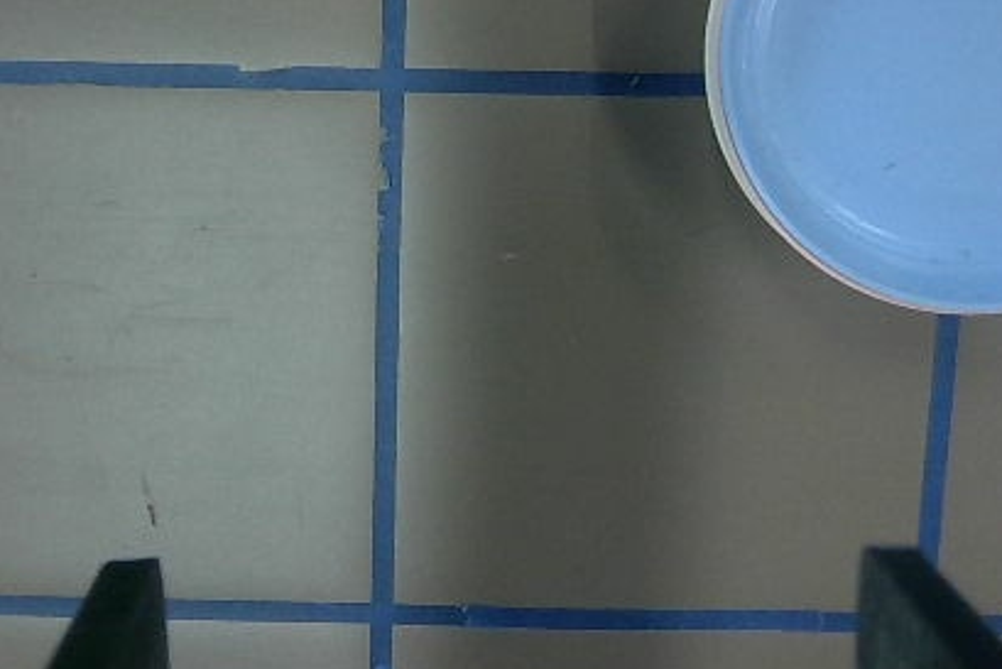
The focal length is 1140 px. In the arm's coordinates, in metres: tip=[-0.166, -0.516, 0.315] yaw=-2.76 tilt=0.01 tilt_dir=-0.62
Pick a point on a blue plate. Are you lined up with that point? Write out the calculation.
Blue plate: pixel (951, 18)
Going straight down, the gripper lands at: (454, 225)
Gap right in the picture ≈ 0.203 m
Gap up in the picture ≈ 0.084 m
Picture right, in the arm's axes = (cos(yaw), sin(yaw)) = (cos(-2.76), sin(-2.76)) = (-0.928, -0.372)
Picture up, in the arm's axes = (-sin(yaw), cos(yaw)) = (0.372, -0.928)
Move = gap right · picture right + gap up · picture up = 0.203 · (-0.928, -0.372) + 0.084 · (0.372, -0.928) = (-0.157, -0.153) m
Goal = tip + move = (-0.166, -0.516) + (-0.157, -0.153) = (-0.323, -0.669) m
Length of the move = √((-0.157)² + (-0.153)²) = 0.219 m
Lined up (within 0.02 m)? 0.219 ≥ 0.02, so no
